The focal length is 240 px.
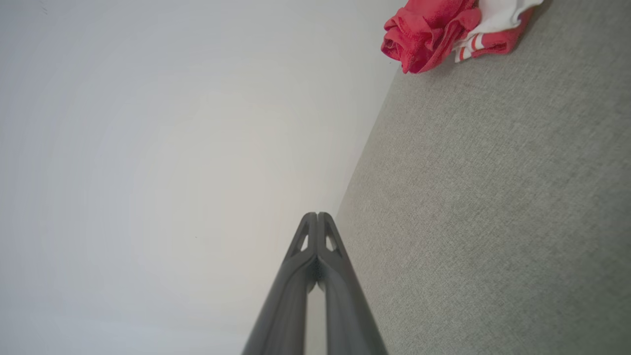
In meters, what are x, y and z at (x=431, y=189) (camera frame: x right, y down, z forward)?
(0.095, -0.006, 0.200)

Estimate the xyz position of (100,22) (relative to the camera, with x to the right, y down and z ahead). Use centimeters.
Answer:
(-38.1, -30.7, 40.9)

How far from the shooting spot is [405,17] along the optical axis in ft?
0.755

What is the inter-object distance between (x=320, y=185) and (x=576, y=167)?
0.564 m

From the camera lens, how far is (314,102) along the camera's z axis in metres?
0.562

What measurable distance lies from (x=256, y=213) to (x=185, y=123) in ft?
0.909

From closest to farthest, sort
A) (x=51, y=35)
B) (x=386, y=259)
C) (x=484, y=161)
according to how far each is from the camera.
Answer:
(x=484, y=161) → (x=386, y=259) → (x=51, y=35)

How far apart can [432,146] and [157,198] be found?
616 millimetres

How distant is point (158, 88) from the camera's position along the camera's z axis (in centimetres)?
48.1

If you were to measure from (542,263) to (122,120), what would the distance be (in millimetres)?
660

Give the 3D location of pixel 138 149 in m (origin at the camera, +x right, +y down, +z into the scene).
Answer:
(-0.386, -0.102, 0.524)

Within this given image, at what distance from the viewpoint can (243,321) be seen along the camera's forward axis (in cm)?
88.6

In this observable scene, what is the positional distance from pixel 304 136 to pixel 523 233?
51.5cm

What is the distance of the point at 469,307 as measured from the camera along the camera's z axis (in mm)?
149

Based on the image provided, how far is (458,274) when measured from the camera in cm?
16.1

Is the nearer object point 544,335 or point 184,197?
point 544,335

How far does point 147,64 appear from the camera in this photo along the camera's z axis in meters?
0.457

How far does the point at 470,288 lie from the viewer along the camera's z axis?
0.496 feet

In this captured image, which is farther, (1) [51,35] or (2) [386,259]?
(1) [51,35]

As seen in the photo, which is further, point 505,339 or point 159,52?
point 159,52

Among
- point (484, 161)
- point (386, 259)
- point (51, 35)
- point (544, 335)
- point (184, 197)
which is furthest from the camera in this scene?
point (184, 197)

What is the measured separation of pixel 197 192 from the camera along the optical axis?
0.611 metres

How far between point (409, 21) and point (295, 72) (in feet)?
1.139
